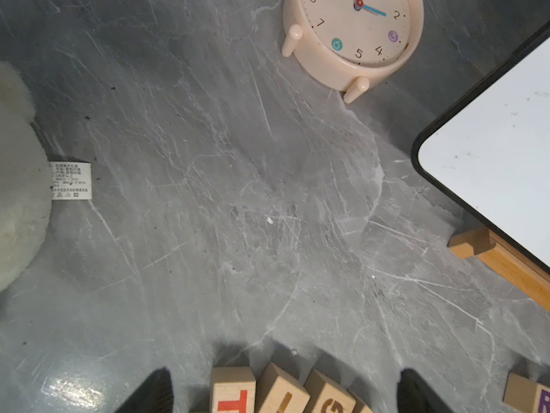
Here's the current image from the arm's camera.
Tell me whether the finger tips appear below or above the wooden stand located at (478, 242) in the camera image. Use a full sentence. The finger tips appear below the wooden stand located at (478, 242) in the camera image.
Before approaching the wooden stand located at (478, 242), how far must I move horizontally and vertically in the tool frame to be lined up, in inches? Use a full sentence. Aligning the claw with the wooden stand located at (478, 242) in the tool frame takes 6.4 in right and 2.4 in down.
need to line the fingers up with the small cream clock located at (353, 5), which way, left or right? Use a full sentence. Relative to the gripper, the small cream clock located at (353, 5) is on the right.
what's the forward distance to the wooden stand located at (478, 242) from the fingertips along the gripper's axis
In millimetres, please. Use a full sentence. The wooden stand located at (478, 242) lies ahead of the gripper tips, along the gripper axis, by 167 mm.
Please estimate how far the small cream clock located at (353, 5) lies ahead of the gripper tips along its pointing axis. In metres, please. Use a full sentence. Measured along the approach axis, the fingertips are short of the small cream clock located at (353, 5) by 0.256 m.
